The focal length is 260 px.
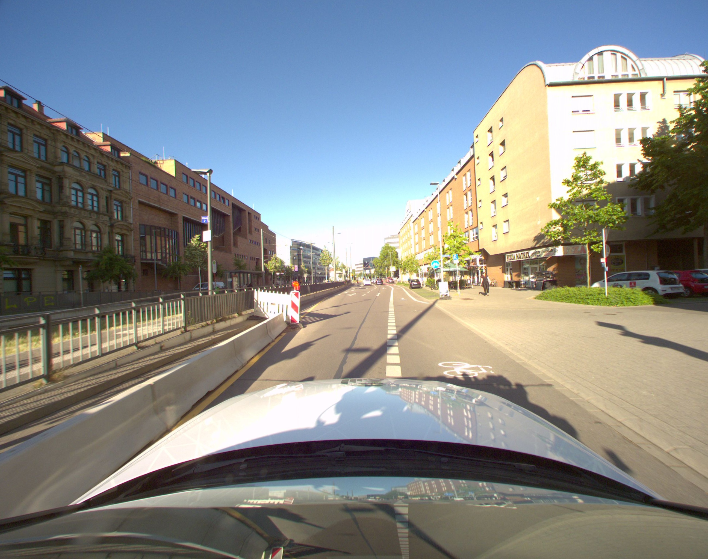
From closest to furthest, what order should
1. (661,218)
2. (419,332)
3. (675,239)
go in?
(419,332), (661,218), (675,239)

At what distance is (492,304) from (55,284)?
3678cm

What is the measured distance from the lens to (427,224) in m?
62.4

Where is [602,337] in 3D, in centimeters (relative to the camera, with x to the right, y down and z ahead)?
(571, 137, 622)

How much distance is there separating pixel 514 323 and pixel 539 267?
20.3m

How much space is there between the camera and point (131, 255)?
32.9m

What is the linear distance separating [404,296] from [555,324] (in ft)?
60.2

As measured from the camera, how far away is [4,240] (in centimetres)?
2123

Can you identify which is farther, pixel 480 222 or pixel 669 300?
pixel 480 222

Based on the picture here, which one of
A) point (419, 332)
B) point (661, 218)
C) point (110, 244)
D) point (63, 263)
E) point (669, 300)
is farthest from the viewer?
point (110, 244)

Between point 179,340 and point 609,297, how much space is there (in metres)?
16.3

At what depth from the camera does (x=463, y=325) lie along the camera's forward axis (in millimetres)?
8814

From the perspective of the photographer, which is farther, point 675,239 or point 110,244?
point 110,244

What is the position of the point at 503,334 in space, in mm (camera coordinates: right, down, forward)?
(3779, 1465, 6923)

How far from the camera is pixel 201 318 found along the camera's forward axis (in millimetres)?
7174

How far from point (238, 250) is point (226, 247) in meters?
3.84

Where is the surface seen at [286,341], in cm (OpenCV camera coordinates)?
(-185, 161, 674)

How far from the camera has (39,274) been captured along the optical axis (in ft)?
76.7

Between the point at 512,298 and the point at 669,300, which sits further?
the point at 512,298

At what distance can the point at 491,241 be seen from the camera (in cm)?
3057

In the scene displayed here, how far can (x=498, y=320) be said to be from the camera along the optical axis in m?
9.18

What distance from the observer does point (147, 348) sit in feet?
17.4

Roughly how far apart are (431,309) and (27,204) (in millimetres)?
34073
